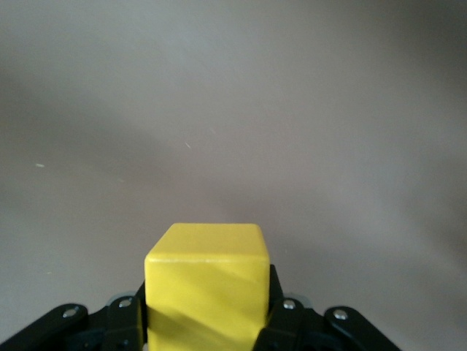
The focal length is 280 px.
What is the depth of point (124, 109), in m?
0.329
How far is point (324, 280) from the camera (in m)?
0.354
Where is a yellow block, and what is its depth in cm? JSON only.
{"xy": [206, 270], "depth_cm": 11.6}
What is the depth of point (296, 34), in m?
0.304
